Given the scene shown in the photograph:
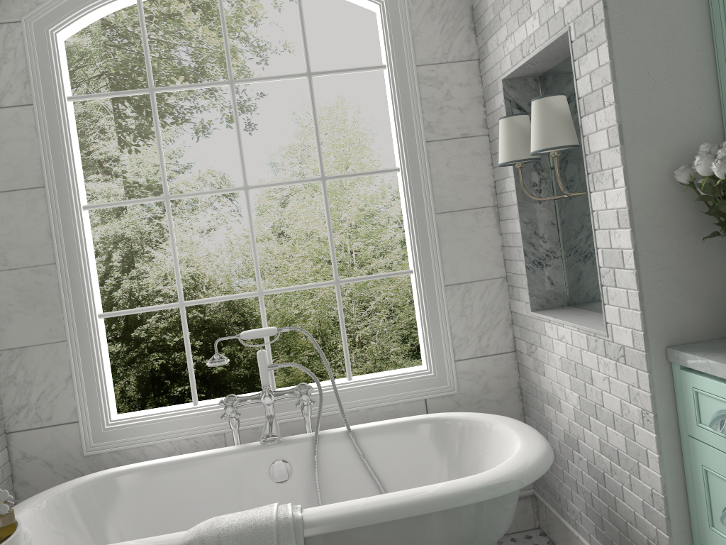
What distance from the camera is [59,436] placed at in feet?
9.68

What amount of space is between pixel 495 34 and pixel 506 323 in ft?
4.65

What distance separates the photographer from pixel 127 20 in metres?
7.88

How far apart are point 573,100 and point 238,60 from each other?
620cm

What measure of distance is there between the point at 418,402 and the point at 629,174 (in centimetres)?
164

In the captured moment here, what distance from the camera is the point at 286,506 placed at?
80.6 inches

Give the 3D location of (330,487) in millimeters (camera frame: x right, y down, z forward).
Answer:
(-143, 1074, 2791)

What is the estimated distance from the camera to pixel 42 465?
2942mm

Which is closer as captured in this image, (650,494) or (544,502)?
(650,494)

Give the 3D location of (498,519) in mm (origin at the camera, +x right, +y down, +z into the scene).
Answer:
(477, 963, 2218)

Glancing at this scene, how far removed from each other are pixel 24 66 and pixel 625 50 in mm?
2590

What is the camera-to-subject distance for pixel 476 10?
3136 millimetres

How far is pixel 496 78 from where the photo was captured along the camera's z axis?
118 inches

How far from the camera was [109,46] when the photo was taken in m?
7.85

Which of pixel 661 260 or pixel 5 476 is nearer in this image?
pixel 661 260

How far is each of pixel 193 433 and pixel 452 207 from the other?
1.68 m

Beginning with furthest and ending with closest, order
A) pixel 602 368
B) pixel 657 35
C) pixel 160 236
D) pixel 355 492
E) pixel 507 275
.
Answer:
pixel 160 236 > pixel 507 275 > pixel 355 492 > pixel 602 368 > pixel 657 35

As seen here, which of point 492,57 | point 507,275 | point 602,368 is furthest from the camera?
point 507,275

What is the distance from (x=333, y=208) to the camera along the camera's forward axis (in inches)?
323

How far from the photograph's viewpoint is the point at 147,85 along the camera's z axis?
7908 mm

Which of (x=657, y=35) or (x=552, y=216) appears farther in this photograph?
(x=552, y=216)

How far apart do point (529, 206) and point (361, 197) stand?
5.40m

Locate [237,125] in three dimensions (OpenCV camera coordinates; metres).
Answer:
(-0.61, -0.59, 3.07)
